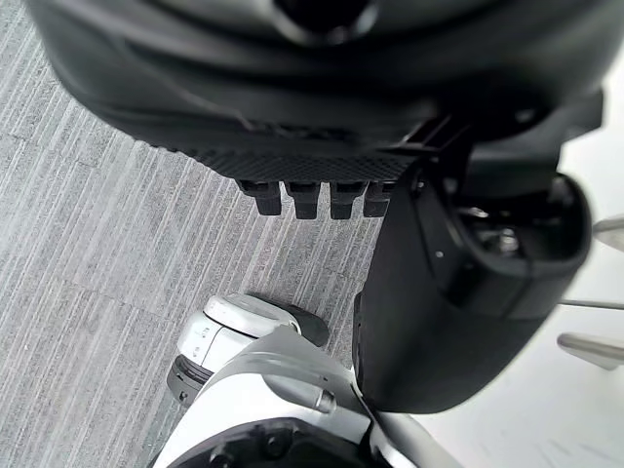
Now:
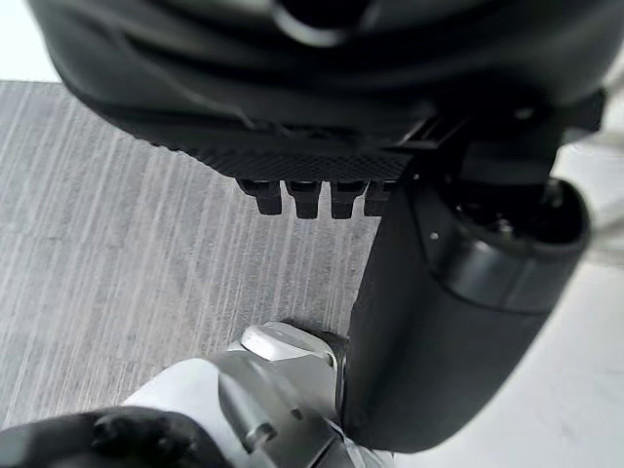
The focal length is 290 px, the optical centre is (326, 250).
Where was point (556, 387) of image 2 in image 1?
[508, 441]
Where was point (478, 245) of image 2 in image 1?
moved
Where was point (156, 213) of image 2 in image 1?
hidden
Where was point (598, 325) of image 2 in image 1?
[565, 408]
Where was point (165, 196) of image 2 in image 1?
hidden
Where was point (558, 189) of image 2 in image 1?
on the gripper
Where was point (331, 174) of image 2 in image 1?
on the gripper
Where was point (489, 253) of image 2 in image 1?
moved
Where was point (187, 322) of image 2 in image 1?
[155, 263]
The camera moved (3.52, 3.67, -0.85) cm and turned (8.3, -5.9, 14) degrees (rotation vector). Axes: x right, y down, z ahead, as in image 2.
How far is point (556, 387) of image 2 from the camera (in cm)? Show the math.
In image 1: (508, 441)
Lens distortion: small
Corrected for the turn = (508, 441) rotated by (-8.3, 5.9, -14) degrees = (633, 462)
Shift in x = 633 - 556 = 77 px
Pixels from centre = 633 - 326 = 307 px
Depth = (focal length · move right - pixels from centre · move ahead) / shift = (290 · 3.52 - 307 · (-0.85)) / 77 = (1020.8 - (-260.95)) / 77 = 1281.75 / 77 = 16.6 cm
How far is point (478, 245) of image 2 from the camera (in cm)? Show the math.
In image 1: it moved, so can't triangulate
Estimated depth ≈ 4.8 cm
